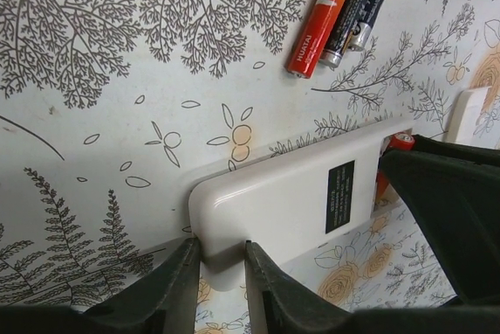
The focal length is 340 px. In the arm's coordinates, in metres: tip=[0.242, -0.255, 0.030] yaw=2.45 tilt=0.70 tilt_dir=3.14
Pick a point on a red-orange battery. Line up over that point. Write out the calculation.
Red-orange battery: at (318, 38)
Spot straight below the gripper: (222, 248)
Gap right in the picture ≈ 0.045 m
Gap up in the picture ≈ 0.082 m
Picture right, in the arm's axes = (cos(yaw), sin(yaw)) = (cos(2.45), sin(2.45)) = (-0.770, 0.638)
Picture up, in the arm's axes = (-sin(yaw), cos(yaw)) = (-0.638, -0.770)
Move = gap right · picture right + gap up · picture up = 0.045 · (-0.770, 0.638) + 0.082 · (-0.638, -0.770) = (-0.087, -0.034) m
New position = tip + move = (0.242, -0.255) + (-0.087, -0.034) = (0.155, -0.289) m
Length of the move = √((-0.087)² + (-0.034)²) = 0.093 m
Already lined up (within 0.02 m)? 0.093 ≥ 0.02, so no
